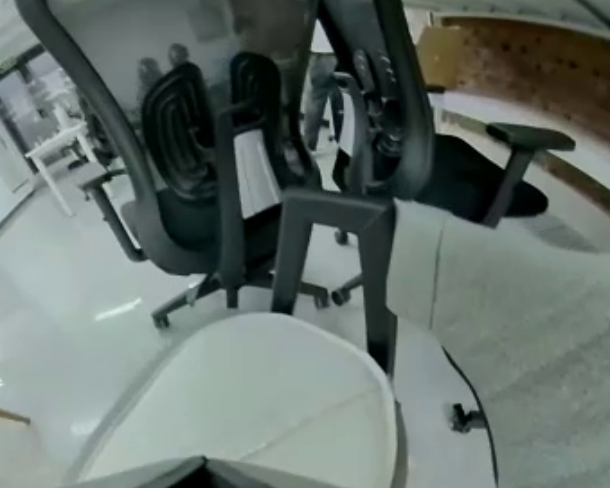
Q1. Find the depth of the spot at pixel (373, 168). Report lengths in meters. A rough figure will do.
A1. 0.75

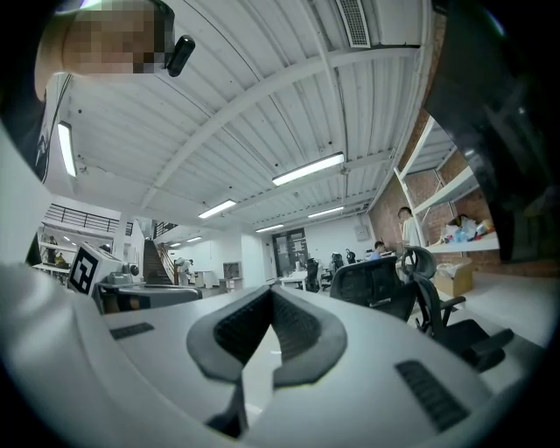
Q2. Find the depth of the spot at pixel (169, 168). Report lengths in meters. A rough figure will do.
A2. 1.71

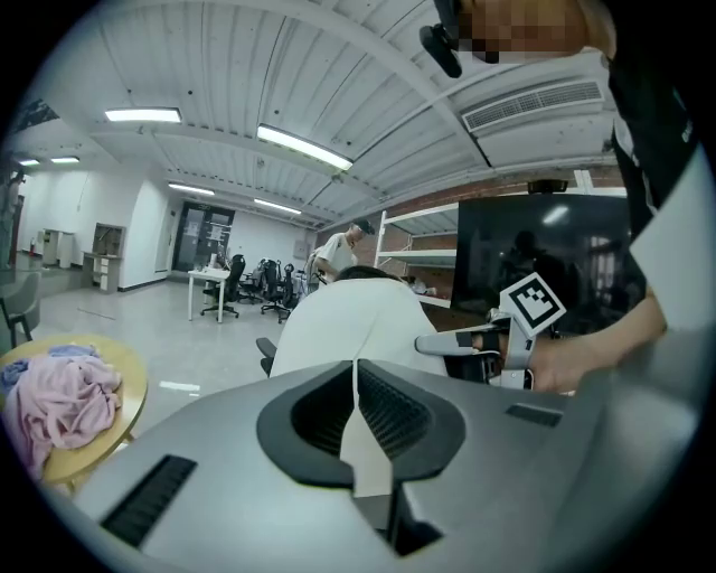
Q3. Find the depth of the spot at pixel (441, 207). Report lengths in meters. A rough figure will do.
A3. 1.39

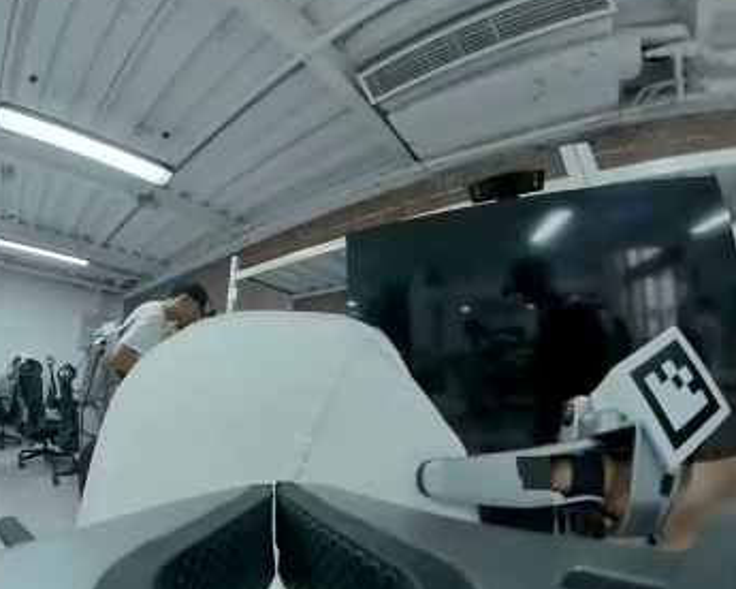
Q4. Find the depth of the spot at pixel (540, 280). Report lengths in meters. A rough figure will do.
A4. 0.92

